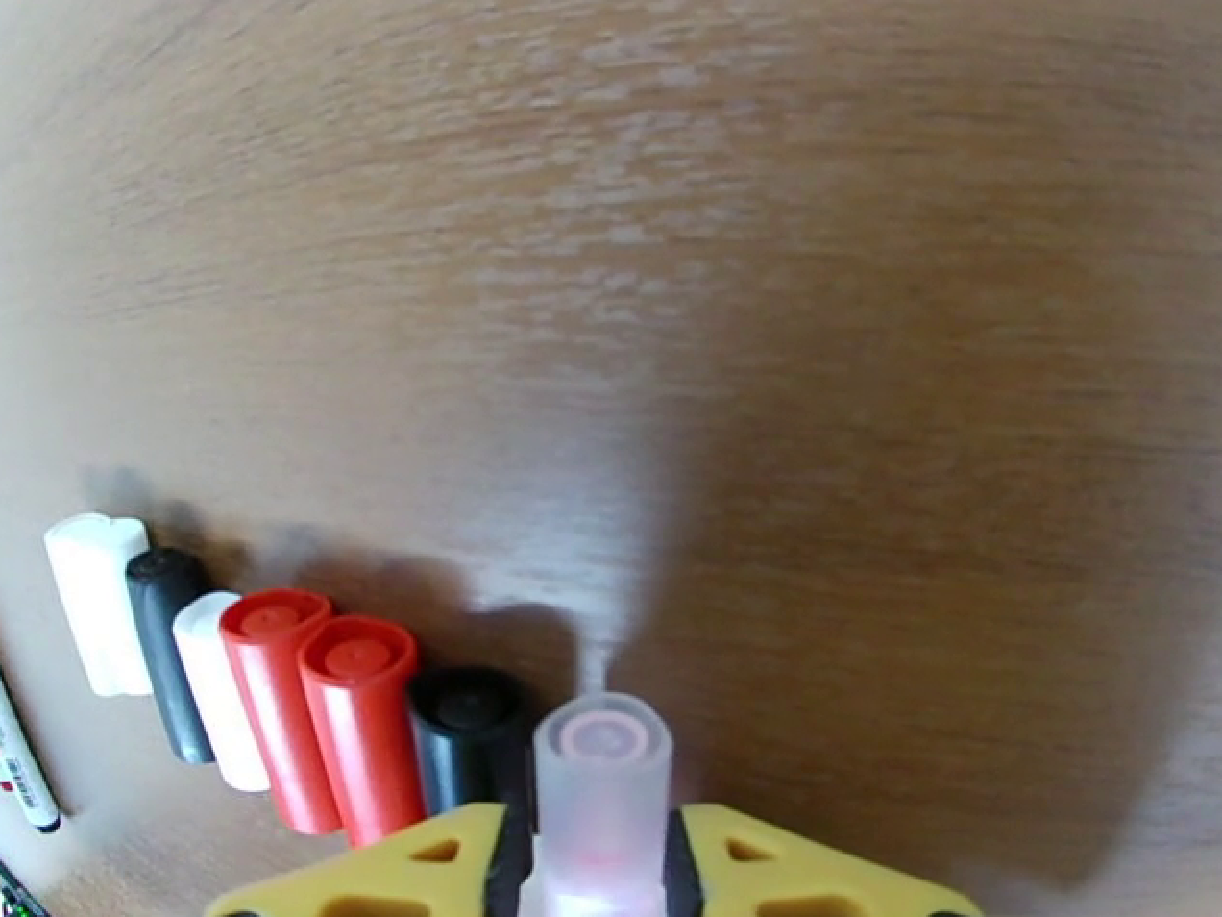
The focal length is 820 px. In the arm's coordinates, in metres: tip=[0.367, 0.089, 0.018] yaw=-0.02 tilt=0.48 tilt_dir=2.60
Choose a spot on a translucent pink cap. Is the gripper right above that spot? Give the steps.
Translucent pink cap: pixel (602, 748)
Spot straight below the gripper: (633, 817)
Offset right in the image ≈ -0.004 m
Offset up in the image ≈ 0.009 m
Image right, in the arm's axes = (cos(yaw), sin(yaw)) = (cos(-0.02), sin(-0.02)) = (1.000, -0.020)
Image up, in the arm's axes = (-sin(yaw), cos(yaw)) = (0.020, 1.000)
Move = offset right × image right + offset up × image up = -0.004 × (1.000, -0.020) + 0.009 × (0.020, 1.000) = (-0.004, 0.009) m
New position = tip + move = (0.367, 0.089) + (-0.004, 0.009) = (0.363, 0.098) m
Length of the move = √((-0.004)² + 0.009²) = 0.010 m
Lined up (within 0.02 m)? 0.010 < 0.02, so yes
